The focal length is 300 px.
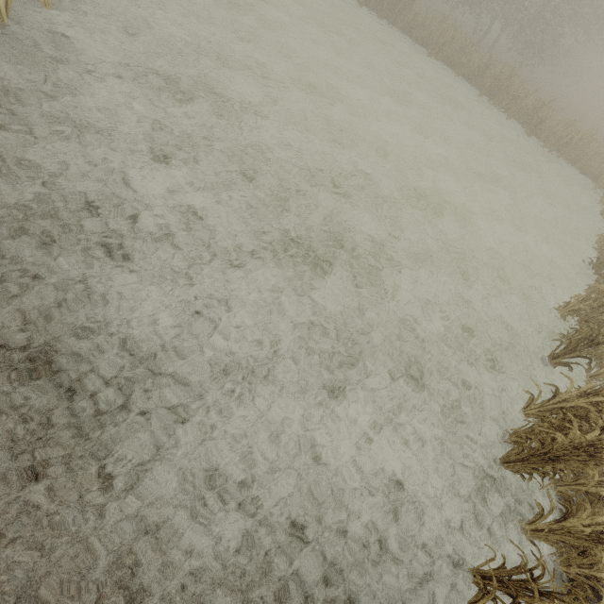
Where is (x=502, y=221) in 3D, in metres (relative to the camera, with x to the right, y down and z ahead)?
(7.43, -2.99, 11.19)

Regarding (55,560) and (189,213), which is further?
(189,213)

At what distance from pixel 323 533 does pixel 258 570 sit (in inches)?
32.1

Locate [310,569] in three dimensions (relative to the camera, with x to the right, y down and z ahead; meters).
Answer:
(0.09, 2.92, 3.30)

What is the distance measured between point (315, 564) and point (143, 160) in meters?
6.55

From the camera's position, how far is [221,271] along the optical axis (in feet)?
16.1

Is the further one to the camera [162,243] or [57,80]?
[57,80]

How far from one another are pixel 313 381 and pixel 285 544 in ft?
6.34

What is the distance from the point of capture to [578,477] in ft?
15.9

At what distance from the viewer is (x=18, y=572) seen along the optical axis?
249cm

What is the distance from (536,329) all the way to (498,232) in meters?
4.07

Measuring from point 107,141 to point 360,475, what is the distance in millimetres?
6788

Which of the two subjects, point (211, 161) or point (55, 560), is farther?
point (211, 161)

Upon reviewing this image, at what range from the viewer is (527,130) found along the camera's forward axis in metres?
18.9

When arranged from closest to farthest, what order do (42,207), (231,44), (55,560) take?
(55,560), (42,207), (231,44)

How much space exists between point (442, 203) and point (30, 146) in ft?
33.5

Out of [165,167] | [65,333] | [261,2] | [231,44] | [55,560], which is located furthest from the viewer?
[261,2]

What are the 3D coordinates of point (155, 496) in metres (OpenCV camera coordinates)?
(-1.51, 2.00, 3.10)

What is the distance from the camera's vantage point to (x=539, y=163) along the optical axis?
1758cm

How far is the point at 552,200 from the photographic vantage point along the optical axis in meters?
15.1

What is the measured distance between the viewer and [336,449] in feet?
13.5

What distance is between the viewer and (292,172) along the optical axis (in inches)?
284

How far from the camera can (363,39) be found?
17078 millimetres
